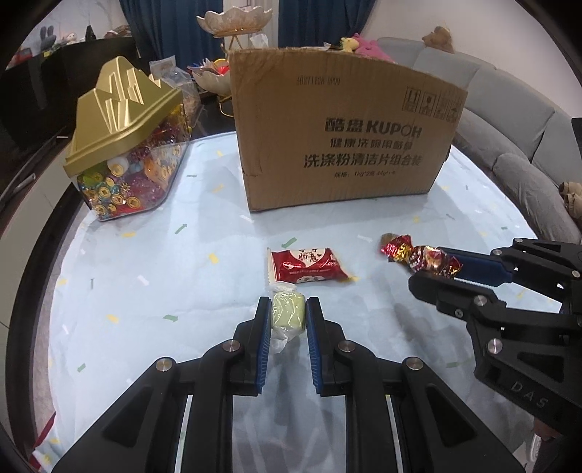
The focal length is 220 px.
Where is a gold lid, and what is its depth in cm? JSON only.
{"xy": [126, 106], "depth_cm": 15.2}
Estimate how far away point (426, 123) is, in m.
0.164
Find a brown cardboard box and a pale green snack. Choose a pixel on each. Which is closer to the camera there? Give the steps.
Brown cardboard box: pixel (328, 125), depth: about 15.8 cm
Pale green snack: pixel (287, 304), depth: about 11.7 cm
Depths: 11.7 < 15.8
Closer to the camera: pale green snack
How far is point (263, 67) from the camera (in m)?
0.112
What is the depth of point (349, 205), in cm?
23.1
